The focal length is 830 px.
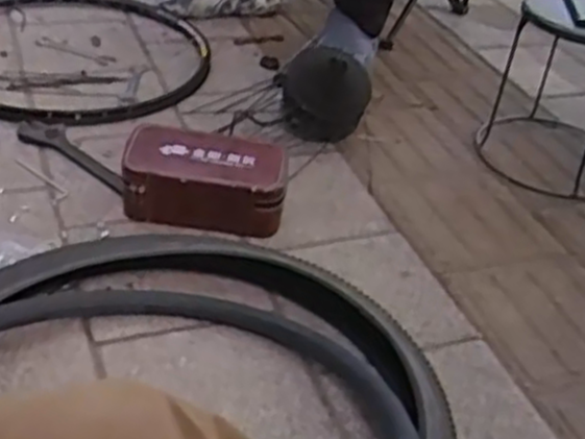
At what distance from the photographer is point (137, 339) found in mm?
1042

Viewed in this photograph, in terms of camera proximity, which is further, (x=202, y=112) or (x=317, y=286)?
(x=202, y=112)

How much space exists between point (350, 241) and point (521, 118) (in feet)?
1.765

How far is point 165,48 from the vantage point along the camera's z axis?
1.675m

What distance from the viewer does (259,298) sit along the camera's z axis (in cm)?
109.9

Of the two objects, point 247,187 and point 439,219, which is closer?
point 247,187

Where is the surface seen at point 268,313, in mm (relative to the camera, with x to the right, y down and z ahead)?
(-31, 120, 1062)

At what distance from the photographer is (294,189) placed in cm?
128.4

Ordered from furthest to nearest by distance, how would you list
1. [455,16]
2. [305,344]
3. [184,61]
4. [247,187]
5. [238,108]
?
[455,16], [184,61], [238,108], [247,187], [305,344]

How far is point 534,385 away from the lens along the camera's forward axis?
3.387 ft

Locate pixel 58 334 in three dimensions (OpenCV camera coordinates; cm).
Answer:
(-28.5, 14.0, 102.8)

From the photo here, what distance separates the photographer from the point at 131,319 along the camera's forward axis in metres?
1.053

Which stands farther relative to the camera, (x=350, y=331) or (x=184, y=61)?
(x=184, y=61)

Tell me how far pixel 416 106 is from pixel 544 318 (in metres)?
0.627

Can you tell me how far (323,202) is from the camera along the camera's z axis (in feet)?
4.149

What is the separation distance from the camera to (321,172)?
1345mm

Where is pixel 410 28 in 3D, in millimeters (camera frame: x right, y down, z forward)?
(265, -429, 1861)

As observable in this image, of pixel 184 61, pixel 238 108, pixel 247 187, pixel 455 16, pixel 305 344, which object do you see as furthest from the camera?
pixel 455 16

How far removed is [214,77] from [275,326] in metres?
0.750

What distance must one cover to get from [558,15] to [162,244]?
0.668 m

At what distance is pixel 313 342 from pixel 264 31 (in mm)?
934

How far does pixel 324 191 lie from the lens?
128.7cm

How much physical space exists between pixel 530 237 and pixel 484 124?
0.346 m
